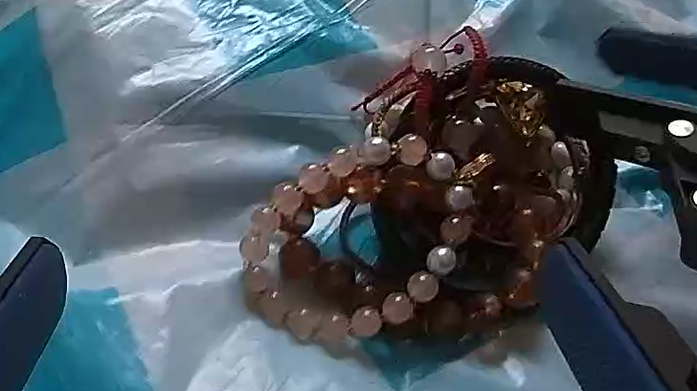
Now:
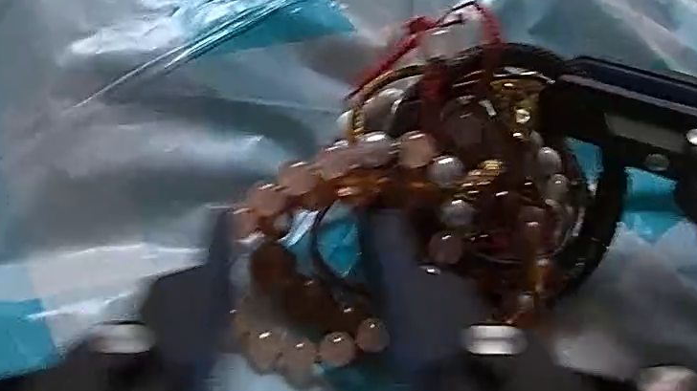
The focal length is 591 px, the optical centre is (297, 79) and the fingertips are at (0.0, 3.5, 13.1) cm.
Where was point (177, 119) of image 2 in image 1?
[225, 135]
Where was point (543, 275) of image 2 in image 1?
[538, 255]
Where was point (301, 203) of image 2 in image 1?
[314, 201]
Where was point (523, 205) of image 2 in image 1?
[529, 194]
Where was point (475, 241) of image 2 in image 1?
[480, 226]
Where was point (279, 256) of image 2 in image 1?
[305, 247]
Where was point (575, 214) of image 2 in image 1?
[577, 201]
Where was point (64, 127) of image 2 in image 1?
[127, 149]
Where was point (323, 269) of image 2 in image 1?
[349, 255]
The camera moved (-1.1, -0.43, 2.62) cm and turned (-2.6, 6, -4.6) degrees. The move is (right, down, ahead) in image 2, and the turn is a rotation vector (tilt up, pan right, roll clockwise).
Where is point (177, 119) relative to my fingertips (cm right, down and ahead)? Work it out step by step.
Same point in image 1: (225, 135)
Lens distortion: small
With the camera's turn undone = (225, 135) rotated by (2.6, -6, 4.6) degrees = (158, 100)
Shift in x = 158 - 177 = -19 px
Pixels from centre = 158 - 297 = -139 px
Depth = (focal length * move right - pixels from centre * move ahead) / shift = (591 * (-1.1) - (-139) * 2.62) / (-19) = (-650.1 - (-364.18)) / (-19) = -285.92 / (-19) = 15.0 cm
Right of the camera = (x - centre x) * depth / focal length = (177 - 297) * 15.0 / 591 = -3.0 cm
Down from the camera = (y - centre y) * depth / focal length = (119 - 79) * 15.0 / 591 = 1.0 cm
From the fingertips = (right, down, depth) - fingertips = (-3.0, 1.0, 15.0) - (0.0, 3.5, 13.1) = (-3.0, -2.5, 1.9) cm
If I closed now, would that point be between the fingertips? no
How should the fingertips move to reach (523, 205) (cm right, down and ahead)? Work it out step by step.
Same point in image 1: (529, 194)
Lens distortion: significant, but it mostly cancels in the depth
With the camera's turn undone = (529, 194) rotated by (2.6, -6, 4.6) degrees = (450, 178)
Shift in x = 450 - 523 = -73 px
Pixels from centre = 450 - 297 = 153 px
Depth = (focal length * move right - pixels from centre * move ahead) / shift = (591 * (-1.1) - 153 * 2.62) / (-73) = (-650.1 - 400.86) / (-73) = -1050.96 / (-73) = 14.4 cm
Right of the camera ≈ 5.9 cm
Down from the camera ≈ 3.3 cm
From the fingertips = (right, down, depth) - fingertips = (5.9, 3.3, 14.4) - (0.0, 3.5, 13.1) = (5.9, -0.2, 1.3) cm
If I closed now, would that point be between the fingertips? no
